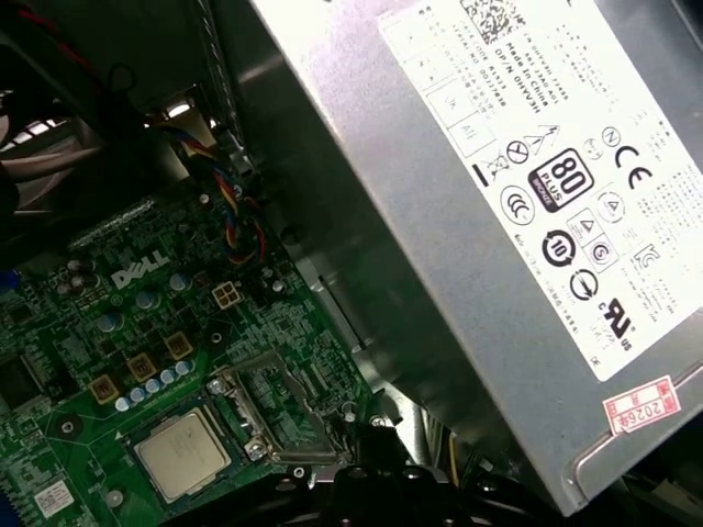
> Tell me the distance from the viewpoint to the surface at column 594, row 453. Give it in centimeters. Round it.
8 centimeters
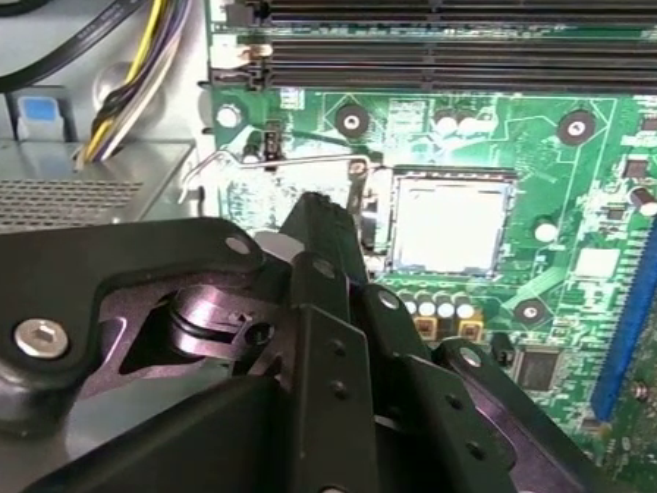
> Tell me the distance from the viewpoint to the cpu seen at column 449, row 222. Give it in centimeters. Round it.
22 centimeters
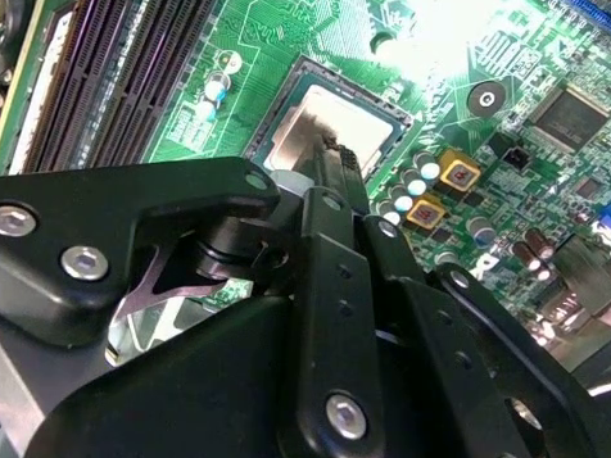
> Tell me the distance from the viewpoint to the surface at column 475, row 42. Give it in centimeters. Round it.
15 centimeters
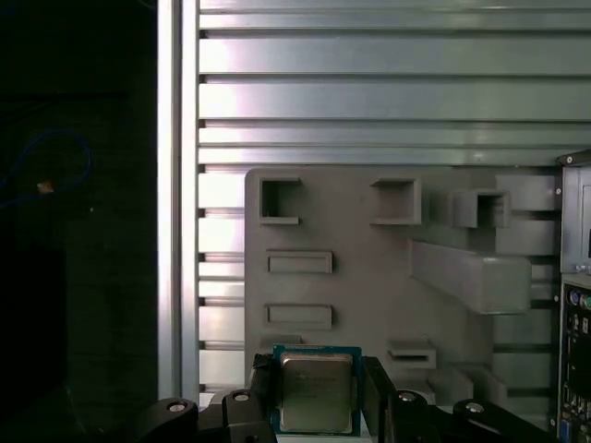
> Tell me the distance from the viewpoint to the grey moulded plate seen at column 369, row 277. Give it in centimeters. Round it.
32 centimeters
